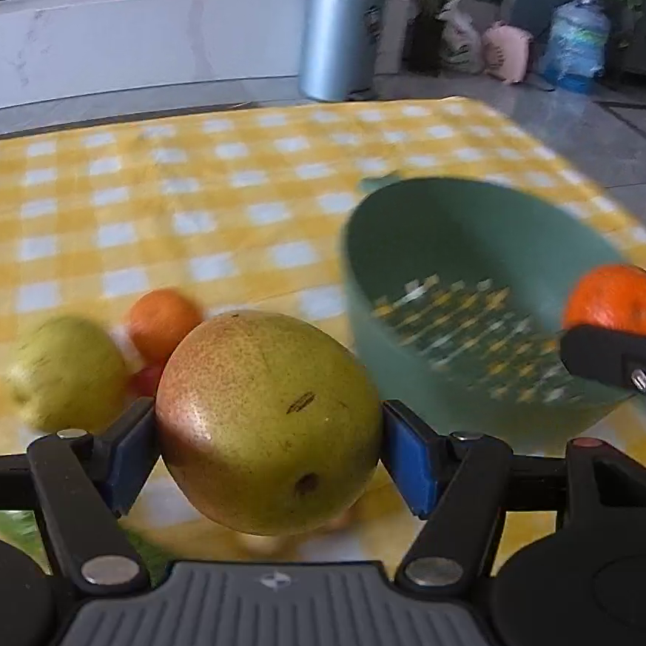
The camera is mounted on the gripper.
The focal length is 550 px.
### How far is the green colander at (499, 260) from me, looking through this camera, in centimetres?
38

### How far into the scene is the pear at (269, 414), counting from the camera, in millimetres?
119

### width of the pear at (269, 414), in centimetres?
5

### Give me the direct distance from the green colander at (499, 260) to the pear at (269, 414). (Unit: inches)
12

